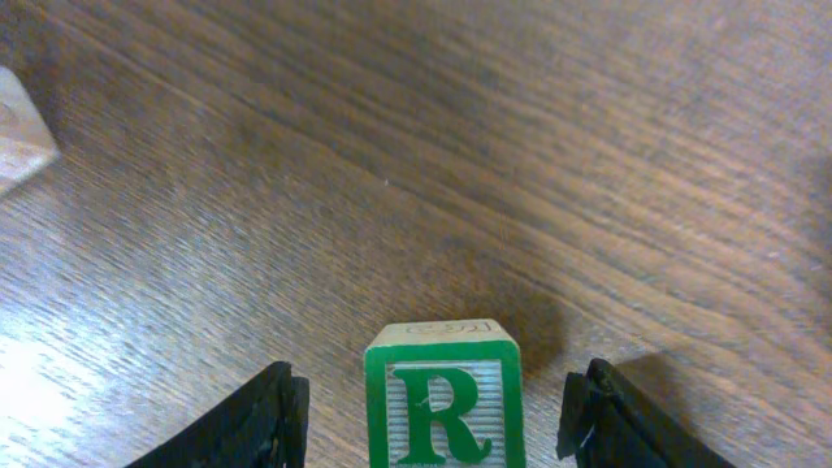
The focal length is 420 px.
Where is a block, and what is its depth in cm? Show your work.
Position in the image: (443, 371)
Edge pixels: (367, 399), (522, 392)
Size in the image = sqrt((522 - 367)^2 + (399 - 392)^2) = 155 px
Actual size: about 3.0 cm
Distance from the camera = focal length * actual size / size in the image = 420 * 3.0 / 155 = 8.1 cm
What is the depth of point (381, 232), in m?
0.12
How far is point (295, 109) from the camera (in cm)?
11.8
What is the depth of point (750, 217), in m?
0.11
